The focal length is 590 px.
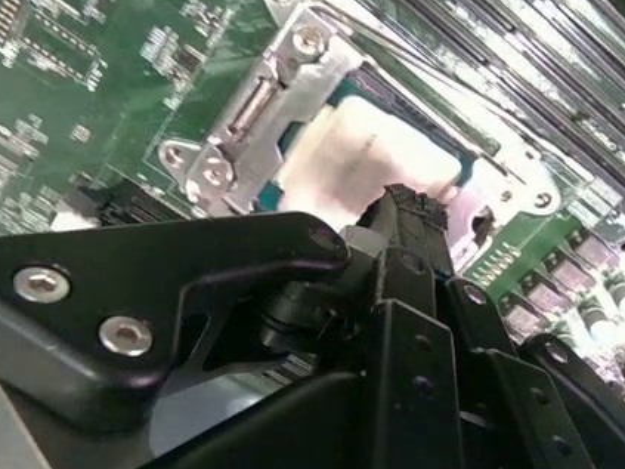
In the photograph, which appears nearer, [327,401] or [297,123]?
[327,401]

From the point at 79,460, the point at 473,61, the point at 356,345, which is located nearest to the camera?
the point at 79,460

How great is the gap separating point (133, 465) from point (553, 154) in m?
0.14

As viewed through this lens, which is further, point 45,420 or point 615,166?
point 615,166

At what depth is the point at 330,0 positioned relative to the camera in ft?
0.49

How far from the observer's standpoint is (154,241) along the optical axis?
89mm

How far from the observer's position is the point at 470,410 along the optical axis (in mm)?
96

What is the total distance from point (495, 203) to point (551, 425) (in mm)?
93

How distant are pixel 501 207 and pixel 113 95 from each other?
115mm

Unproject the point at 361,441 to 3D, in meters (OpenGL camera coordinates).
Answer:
(0.006, -0.026, -0.072)

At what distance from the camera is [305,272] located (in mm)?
104

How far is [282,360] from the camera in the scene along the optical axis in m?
0.11

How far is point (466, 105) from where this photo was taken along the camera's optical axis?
15.8 cm

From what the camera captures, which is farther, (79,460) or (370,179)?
(370,179)

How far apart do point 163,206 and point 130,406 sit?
12.1 cm

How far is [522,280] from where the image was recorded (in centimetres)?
18.3

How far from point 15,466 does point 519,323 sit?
151mm

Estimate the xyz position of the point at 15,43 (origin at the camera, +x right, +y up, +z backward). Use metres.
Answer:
(-0.080, 0.051, -0.167)

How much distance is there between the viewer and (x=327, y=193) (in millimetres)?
168

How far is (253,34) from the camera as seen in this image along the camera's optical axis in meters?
0.16

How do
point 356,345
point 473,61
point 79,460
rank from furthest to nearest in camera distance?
point 473,61 → point 356,345 → point 79,460

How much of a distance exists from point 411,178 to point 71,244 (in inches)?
4.07

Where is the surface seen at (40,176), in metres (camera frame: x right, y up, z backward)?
(-0.082, 0.017, -0.185)
